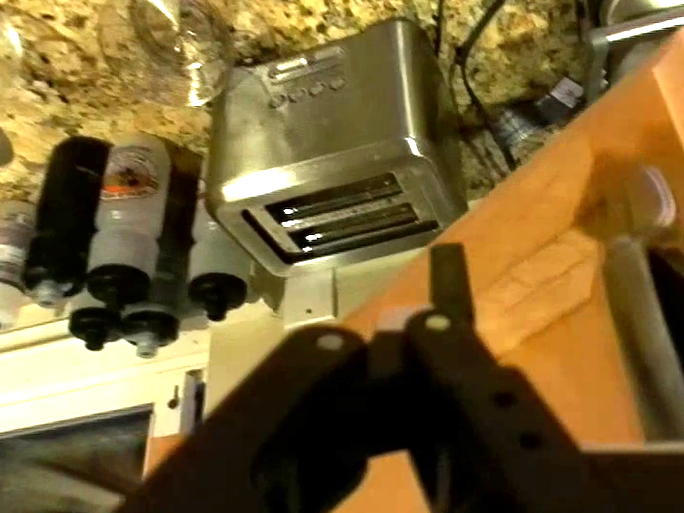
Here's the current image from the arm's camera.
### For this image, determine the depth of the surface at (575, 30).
~80.3 cm.

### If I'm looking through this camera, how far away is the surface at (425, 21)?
~79.8 cm.

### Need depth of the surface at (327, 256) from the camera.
~84.1 cm.

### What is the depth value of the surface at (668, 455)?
~9.2 cm.

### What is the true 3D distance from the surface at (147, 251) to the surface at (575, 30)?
~57.1 cm.

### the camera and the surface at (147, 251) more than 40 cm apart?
Yes.

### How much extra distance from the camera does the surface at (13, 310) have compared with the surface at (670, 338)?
~84.0 cm.

